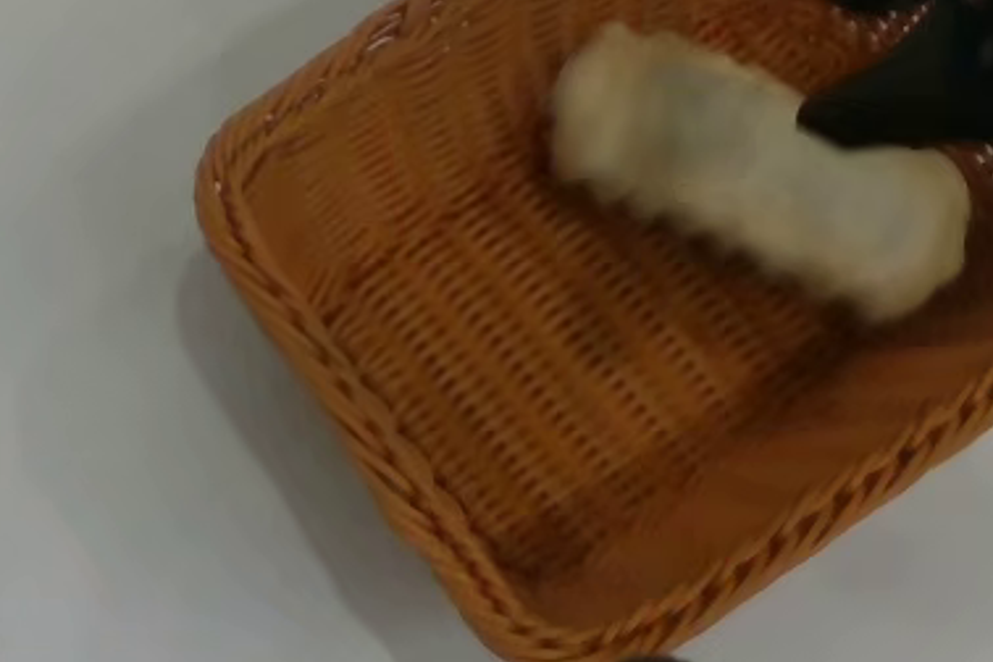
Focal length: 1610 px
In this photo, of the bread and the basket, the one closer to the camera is the basket.
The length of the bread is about 5.6 inches.
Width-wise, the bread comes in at 2.2 inches.
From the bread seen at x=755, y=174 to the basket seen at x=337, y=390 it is 6.6 inches.
